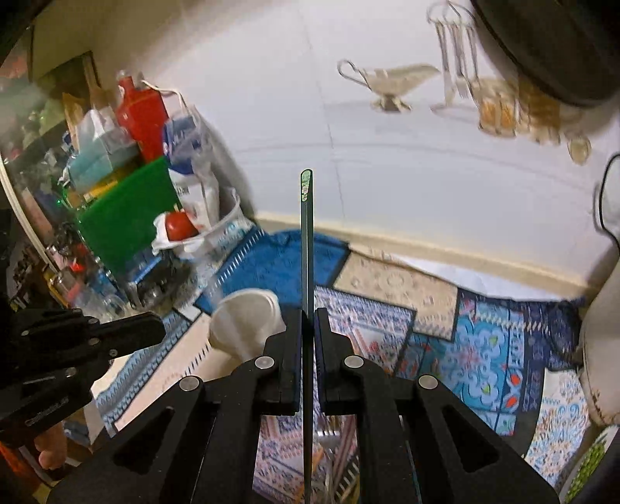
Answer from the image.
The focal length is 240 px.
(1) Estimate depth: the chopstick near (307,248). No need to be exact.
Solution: 5 inches
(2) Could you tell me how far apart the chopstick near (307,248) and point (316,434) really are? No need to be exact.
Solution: 9 inches
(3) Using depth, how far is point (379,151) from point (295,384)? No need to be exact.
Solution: 13 inches
